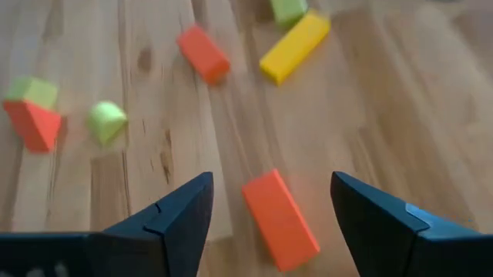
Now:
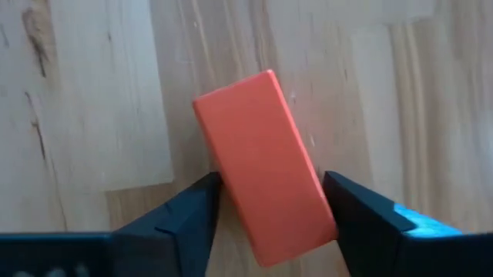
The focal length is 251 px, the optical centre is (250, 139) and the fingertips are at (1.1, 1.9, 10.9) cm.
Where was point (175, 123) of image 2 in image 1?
[232, 201]
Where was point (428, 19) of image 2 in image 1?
[366, 129]
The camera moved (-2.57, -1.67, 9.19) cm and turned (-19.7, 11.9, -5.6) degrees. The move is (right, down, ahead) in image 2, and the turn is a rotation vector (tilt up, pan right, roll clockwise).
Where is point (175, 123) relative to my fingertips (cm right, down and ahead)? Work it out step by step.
Same point in image 1: (232, 201)
Lens distortion: small, but the shift is too small to rely on once the turn is undone
Depth ≈ 11.4 cm
Right of the camera = (x - centre x) × depth / focal length = (175 - 250) × 11.4 / 251 = -3.4 cm
Down from the camera = (y - centre y) × depth / focal length = (123 - 139) × 11.4 / 251 = -0.7 cm
Offset = (right, down, depth) - fingertips = (-3.4, -0.7, 11.4) - (1.1, 1.9, 10.9) = (-4.5, -2.6, 0.5) cm
Between the fingers? no
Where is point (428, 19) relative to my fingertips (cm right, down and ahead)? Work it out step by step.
Same point in image 1: (366, 129)
Lens distortion: small
With the camera's turn undone = (366, 129) rotated by (19.7, -11.9, 5.6) degrees = (317, 51)
Shift in x = 317 - 428 = -111 px
Pixels from centre = 317 - 250 = 67 px
Depth = (focal length × move right - pixels from centre × move ahead) / shift = (251 × (-2.57) - 67 × 9.19) / (-111) = (-645.07 - 615.73) / (-111) = -1260.8 / (-111) = 11.4 cm
Right of the camera = (x - centre x) × depth / focal length = (428 - 250) × 11.4 / 251 = 8.1 cm
Down from the camera = (y - centre y) × depth / focal length = (19 - 139) × 11.4 / 251 = -5.5 cm
Offset = (right, down, depth) - fingertips = (8.1, -5.5, 11.4) - (1.1, 1.9, 10.9) = (7.0, -7.4, 0.5) cm
Between the fingers? no
